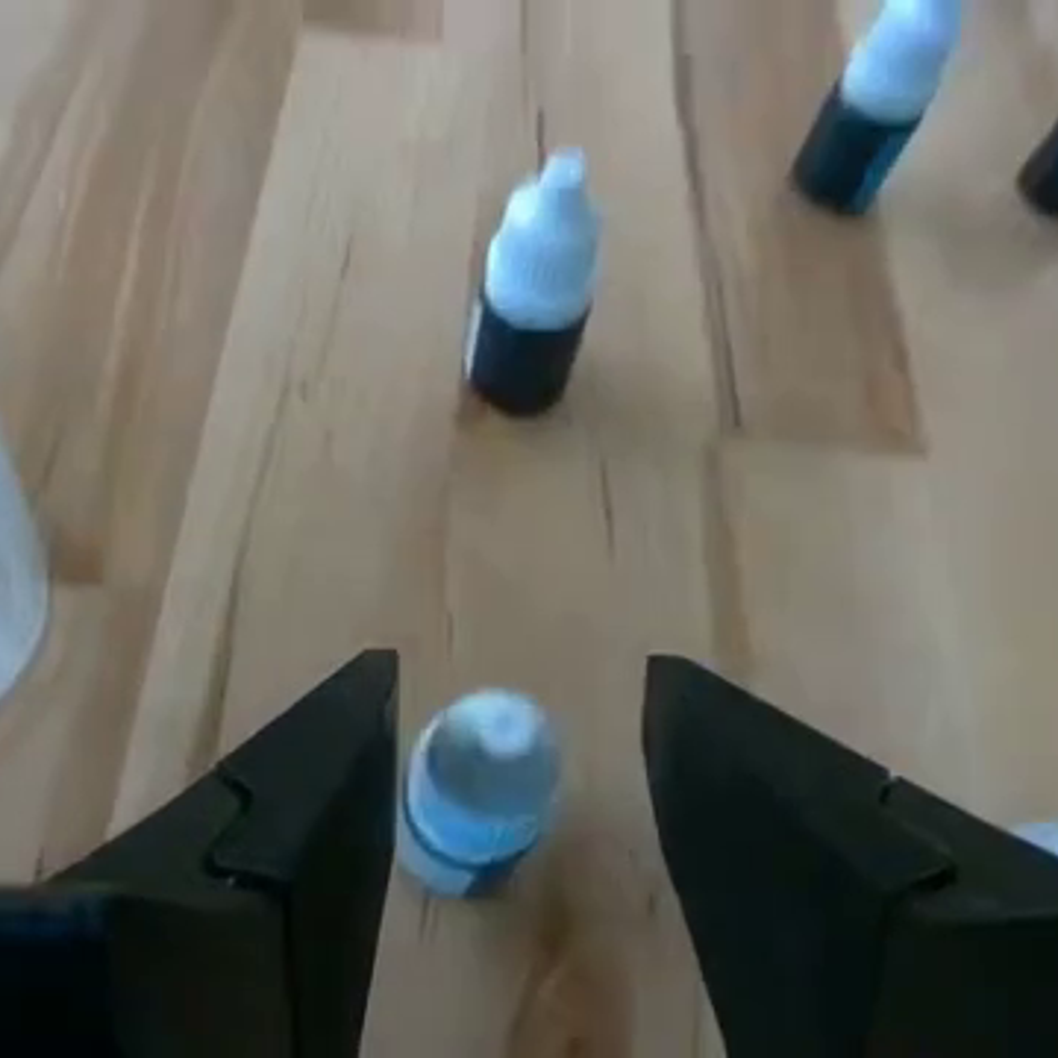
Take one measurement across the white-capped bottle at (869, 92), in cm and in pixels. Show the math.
True span ≈ 1.8 cm
Edge pixels: (841, 77), (918, 119)
Span in pixels = √((918 - 841)² + (119 - 77)²) = 88 px
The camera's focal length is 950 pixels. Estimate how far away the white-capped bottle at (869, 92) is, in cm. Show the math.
Depth = focal length · true span / span in pixels = 950 · 1.8 / 88 = 19.4 cm
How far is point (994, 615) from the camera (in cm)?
16.6
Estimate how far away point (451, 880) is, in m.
0.128
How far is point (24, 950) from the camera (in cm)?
3.5
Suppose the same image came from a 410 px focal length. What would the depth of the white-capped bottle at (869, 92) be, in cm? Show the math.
Depth = focal length · true span / span in pixels = 410 · 1.8 / 88 = 8.4 cm
